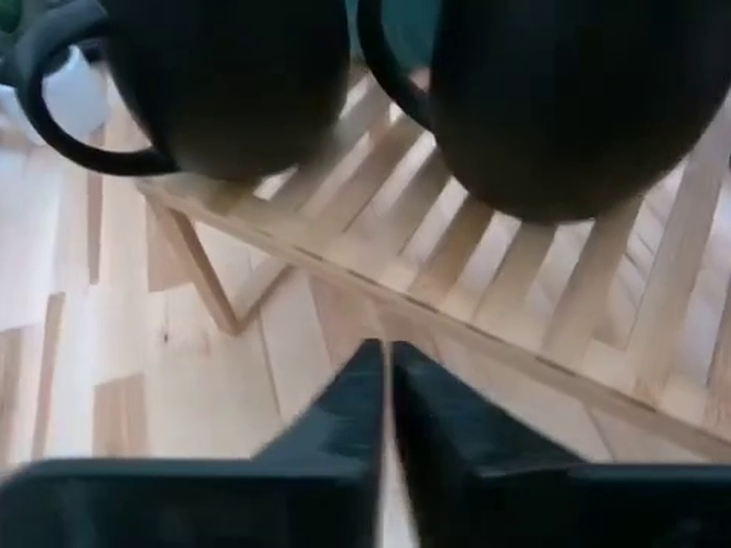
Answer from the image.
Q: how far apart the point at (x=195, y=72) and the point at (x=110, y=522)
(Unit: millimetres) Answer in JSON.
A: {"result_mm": 181}
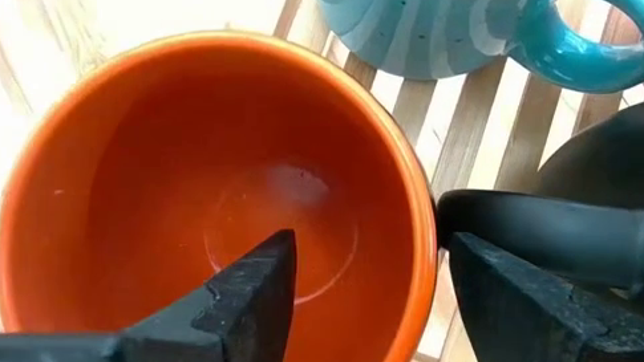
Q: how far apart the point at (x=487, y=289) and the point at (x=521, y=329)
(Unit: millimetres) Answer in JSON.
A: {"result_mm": 12}
